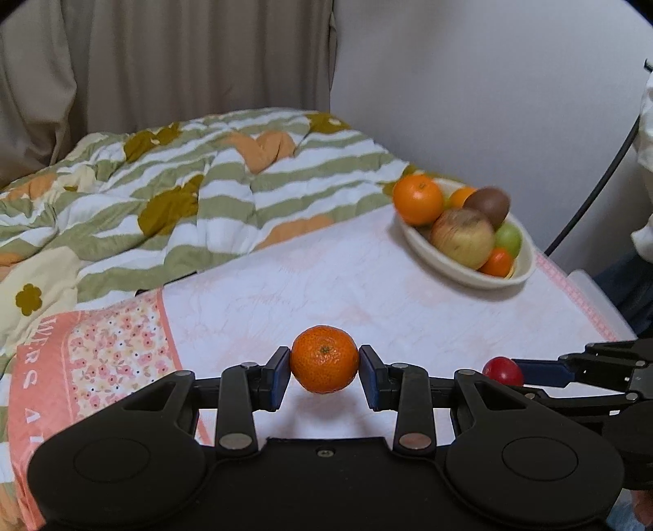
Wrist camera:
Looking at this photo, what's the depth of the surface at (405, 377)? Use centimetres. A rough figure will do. 10 cm
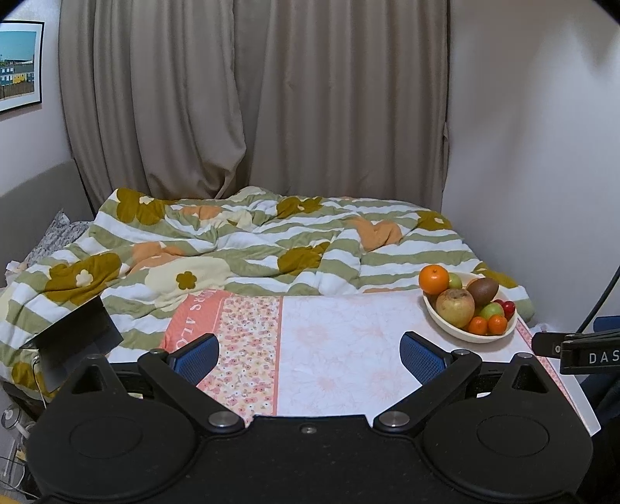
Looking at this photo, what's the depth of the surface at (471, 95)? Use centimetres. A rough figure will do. 104 cm
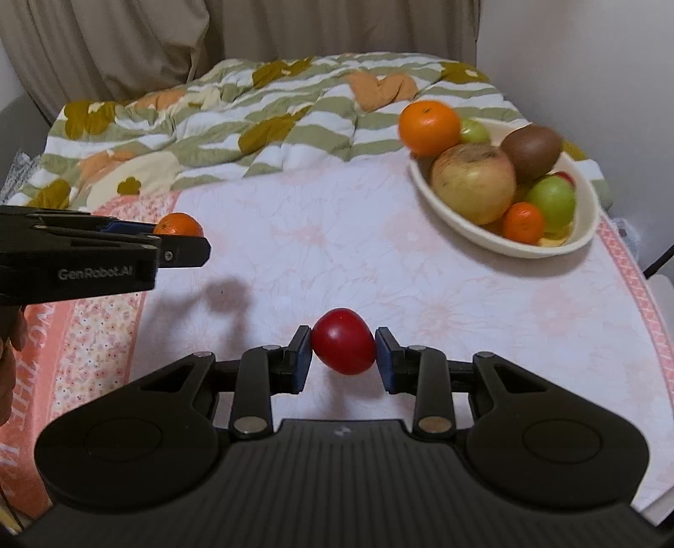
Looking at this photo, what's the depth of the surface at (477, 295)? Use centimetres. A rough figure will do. 22 cm
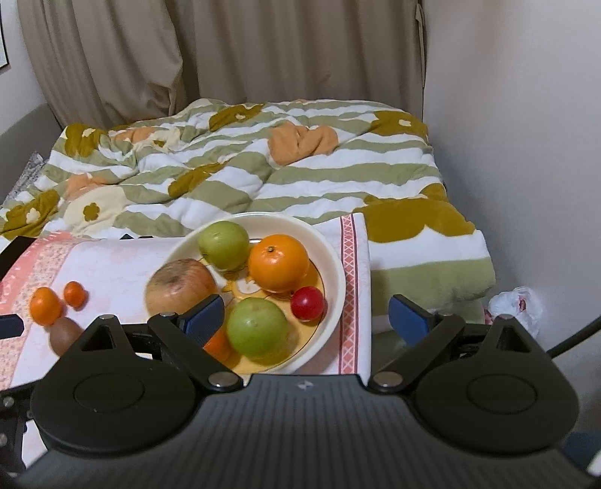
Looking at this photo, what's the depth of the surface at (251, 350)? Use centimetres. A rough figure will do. 21 cm
